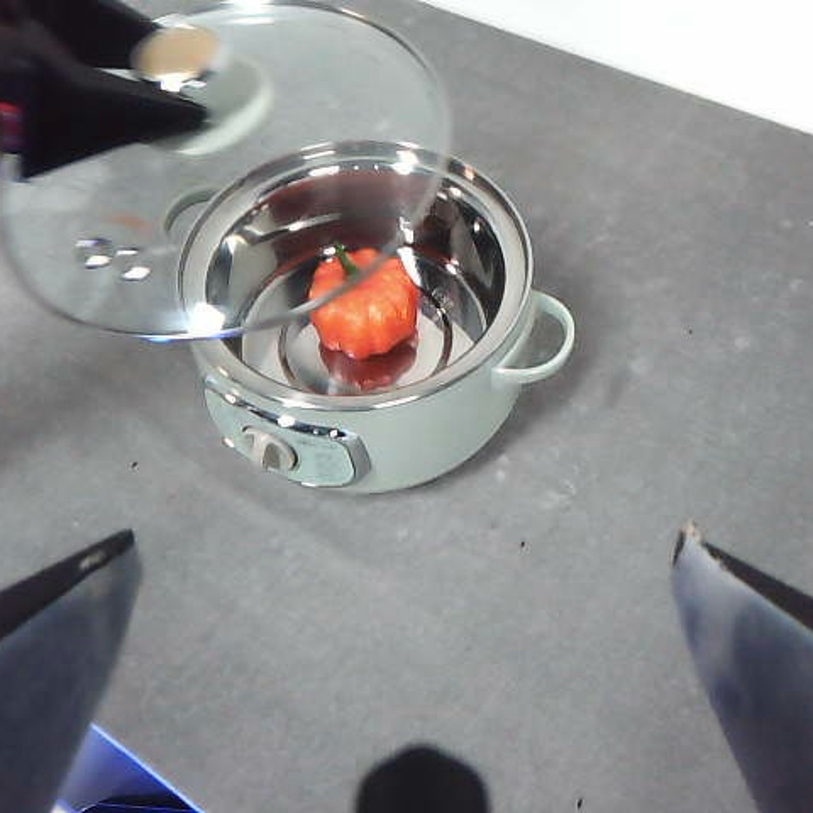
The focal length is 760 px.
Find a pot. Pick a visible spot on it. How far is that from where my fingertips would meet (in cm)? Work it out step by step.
Where the fingertips would meet: pixel (409, 551), depth ≈ 13.4 cm
Pot: pixel (322, 419), depth ≈ 45.6 cm
Forward = object depth - fingertip depth = 45.6 - 13.4 = 32.2 cm
Right of the fingertips ≈ -5.2 cm
Down from the fingertips ≈ -1.7 cm
Total distance = √(forward² + right² + down²) = √(32.2² + (-5.2)² + (-1.7)²) = 32.7 cm
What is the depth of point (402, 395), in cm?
45.3
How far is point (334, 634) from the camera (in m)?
0.514
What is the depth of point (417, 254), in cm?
59.5
